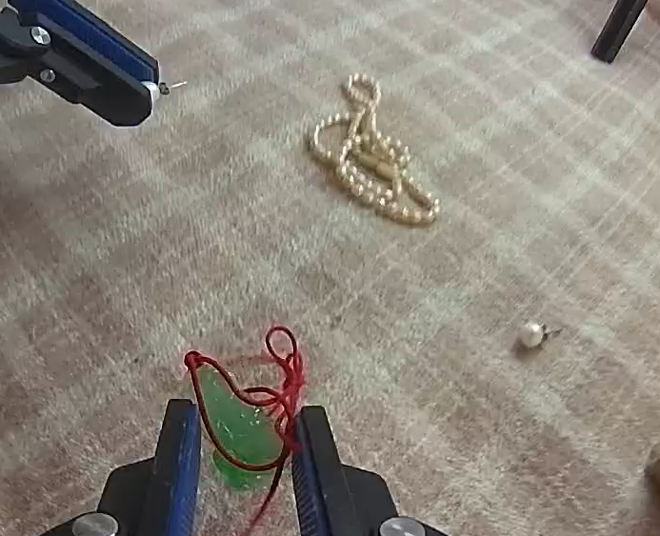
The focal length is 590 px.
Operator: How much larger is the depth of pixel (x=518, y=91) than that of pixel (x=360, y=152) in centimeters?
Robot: 5.0 cm
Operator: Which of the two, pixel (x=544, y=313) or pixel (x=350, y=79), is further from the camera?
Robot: pixel (x=350, y=79)
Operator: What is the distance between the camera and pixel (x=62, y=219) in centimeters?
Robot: 19.8 cm
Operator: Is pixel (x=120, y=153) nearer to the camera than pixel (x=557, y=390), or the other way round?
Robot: pixel (x=557, y=390)
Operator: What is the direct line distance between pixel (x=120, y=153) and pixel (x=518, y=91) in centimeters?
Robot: 19.8 cm
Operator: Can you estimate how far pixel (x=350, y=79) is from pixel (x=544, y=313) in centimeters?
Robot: 13.8 cm
